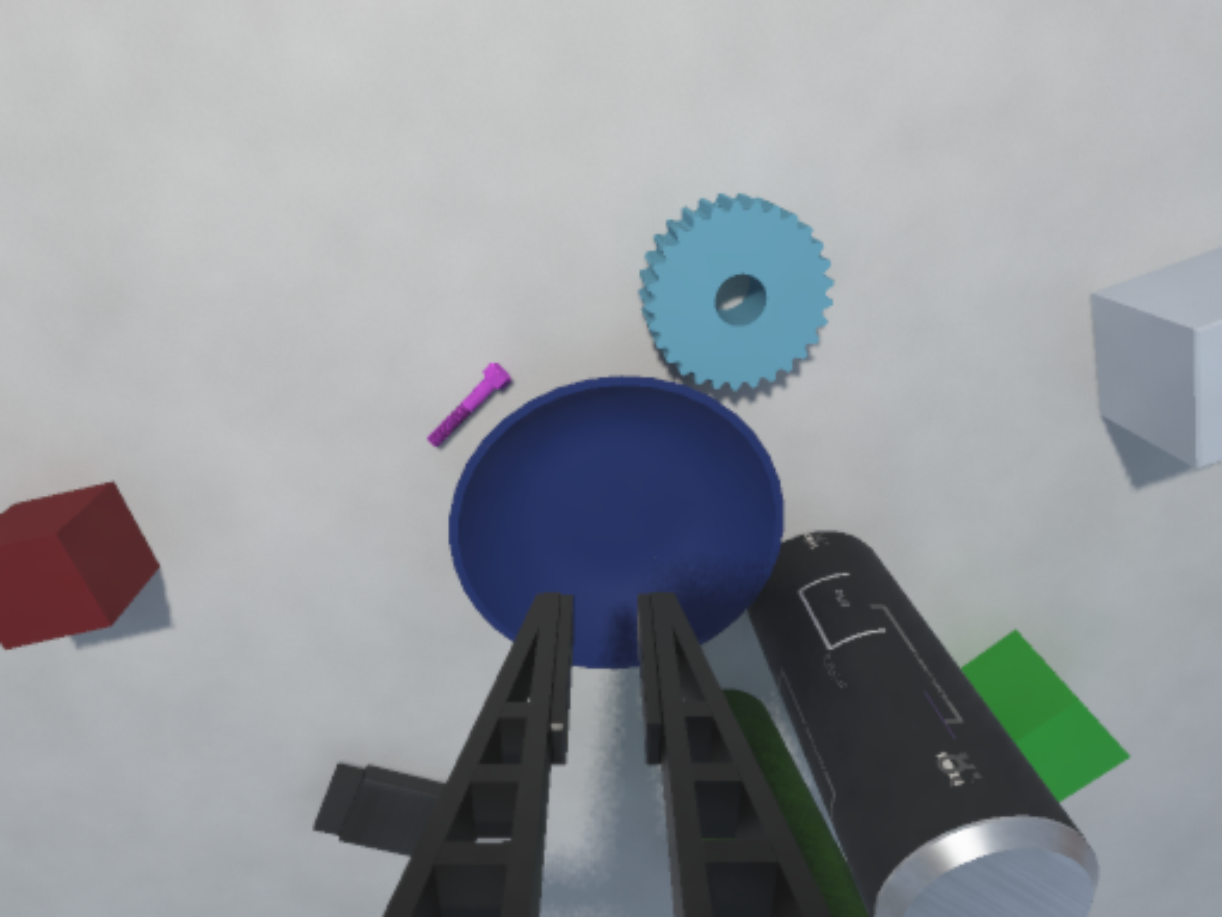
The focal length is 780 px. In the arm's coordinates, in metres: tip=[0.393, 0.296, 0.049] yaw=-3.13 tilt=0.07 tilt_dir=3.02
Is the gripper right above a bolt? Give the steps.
Bolt: at (471, 402)
Spot straight below the gripper: (578, 394)
Gap right in the image ≈ -0.034 m
Gap up in the image ≈ -0.007 m
Image right, in the arm's axes = (cos(yaw), sin(yaw)) = (cos(-3.13), sin(-3.13)) = (-1.000, -0.012)
Image up, in the arm's axes = (-sin(yaw), cos(yaw)) = (0.012, -1.000)
Move = gap right · image right + gap up · image up = -0.034 · (-1.000, -0.012) + (-0.007) · (0.012, -1.000) = (0.034, 0.007) m
Goal = tip + move = (0.393, 0.296) + (0.034, 0.007) = (0.427, 0.303) m
Distance to move = √(0.034² + 0.007²) = 0.035 m
Lined up (within 0.02 m)? 0.035 ≥ 0.02, so no
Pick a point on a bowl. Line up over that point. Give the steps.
Bowl: at (616, 512)
Spot straight below the gripper: (578, 394)
Gap right in the image ≈ 0.013 m
Gap up in the image ≈ -0.050 m
Image right, in the arm's axes = (cos(yaw), sin(yaw)) = (cos(-3.13), sin(-3.13)) = (-1.000, -0.012)
Image up, in the arm's axes = (-sin(yaw), cos(yaw)) = (0.012, -1.000)
Move = gap right · image right + gap up · image up = 0.013 · (-1.000, -0.012) + (-0.050) · (0.012, -1.000) = (-0.014, 0.050) m
Goal = tip + move = (0.393, 0.296) + (-0.014, 0.050) = (0.379, 0.346) m
Distance to move = √((-0.014)² + 0.050²) = 0.052 m
Lined up to begin with (within 0.02 m)? 0.052 ≥ 0.02, so no
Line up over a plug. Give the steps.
Plug: at (378, 808)
Spot straight below the gripper: (578, 394)
Gap right in the image ≈ -0.083 m
Gap up in the image ≈ -0.180 m
Image right, in the arm's axes = (cos(yaw), sin(yaw)) = (cos(-3.13), sin(-3.13)) = (-1.000, -0.012)
Image up, in the arm's axes = (-sin(yaw), cos(yaw)) = (0.012, -1.000)
Move = gap right · image right + gap up · image up = -0.083 · (-1.000, -0.012) + (-0.180) · (0.012, -1.000) = (0.081, 0.181) m
Goal = tip + move = (0.393, 0.296) + (0.081, 0.181) = (0.474, 0.477) m
Distance to move = √(0.081² + 0.181²) = 0.198 m
Lined up to begin with (within 0.02 m)? 0.198 ≥ 0.02, so no
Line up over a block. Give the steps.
Block: at (70, 564)
Spot straight below the gripper: (578, 394)
Gap right in the image ≈ -0.153 m
Gap up in the image ≈ -0.044 m
Image right, in the arm's axes = (cos(yaw), sin(yaw)) = (cos(-3.13), sin(-3.13)) = (-1.000, -0.012)
Image up, in the arm's axes = (-sin(yaw), cos(yaw)) = (0.012, -1.000)
Move = gap right · image right + gap up · image up = -0.153 · (-1.000, -0.012) + (-0.044) · (0.012, -1.000) = (0.152, 0.046) m
Goal = tip + move = (0.393, 0.296) + (0.152, 0.046) = (0.545, 0.342) m
Distance to move = √(0.152² + 0.046²) = 0.159 m
Lined up to begin with (within 0.02 m)? 0.159 ≥ 0.02, so no
